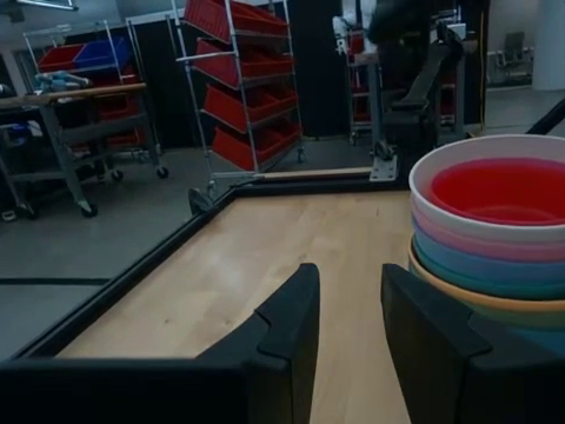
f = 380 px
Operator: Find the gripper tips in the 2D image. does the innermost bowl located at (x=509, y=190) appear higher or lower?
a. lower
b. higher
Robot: b.
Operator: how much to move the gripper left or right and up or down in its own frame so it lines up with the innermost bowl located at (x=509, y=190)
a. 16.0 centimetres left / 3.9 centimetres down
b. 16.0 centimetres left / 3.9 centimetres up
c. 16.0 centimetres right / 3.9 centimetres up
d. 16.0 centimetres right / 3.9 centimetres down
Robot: d.
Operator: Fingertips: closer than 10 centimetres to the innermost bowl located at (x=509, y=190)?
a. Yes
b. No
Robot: b.
